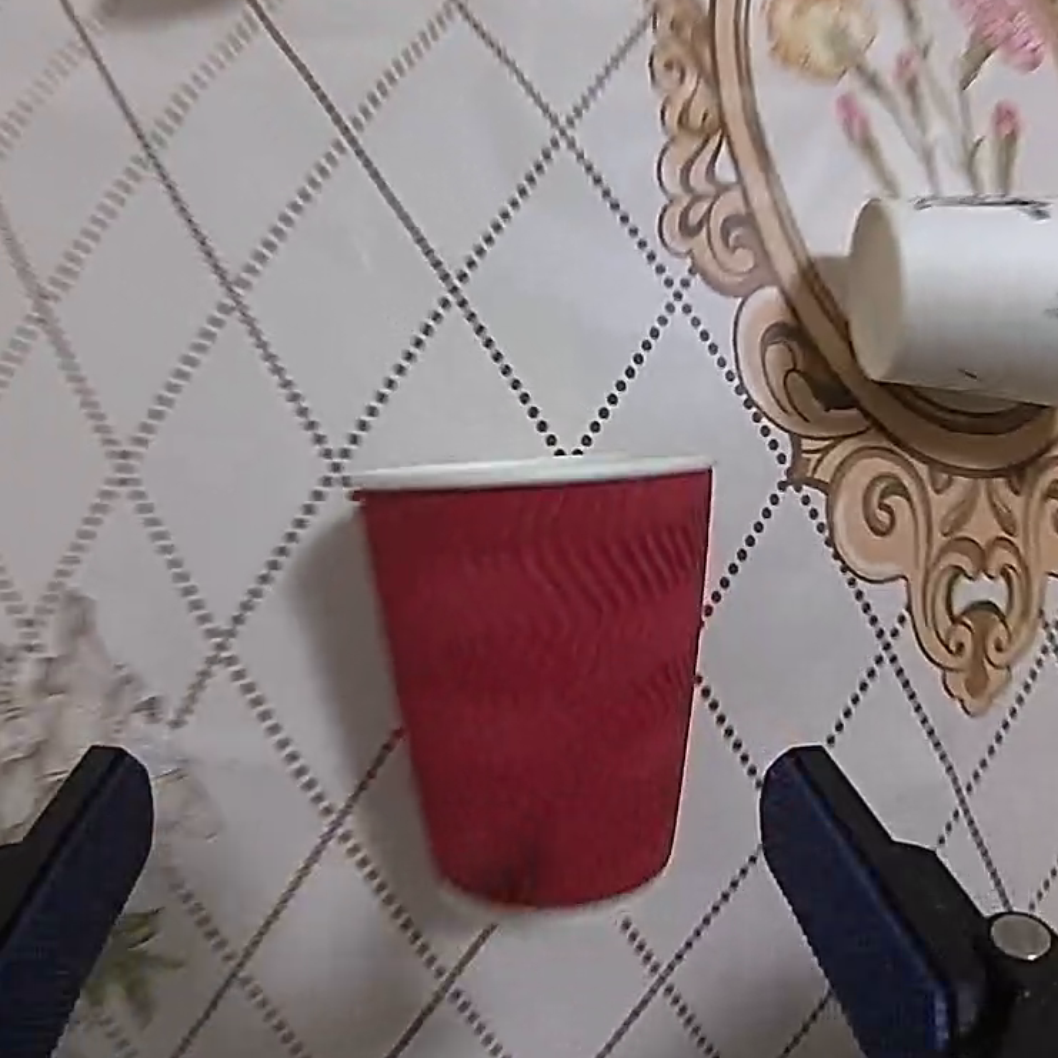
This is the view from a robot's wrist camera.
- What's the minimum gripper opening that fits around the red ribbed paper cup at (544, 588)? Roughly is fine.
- Approximately 7 cm.
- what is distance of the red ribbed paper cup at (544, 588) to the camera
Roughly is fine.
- I'd estimate 18 cm.
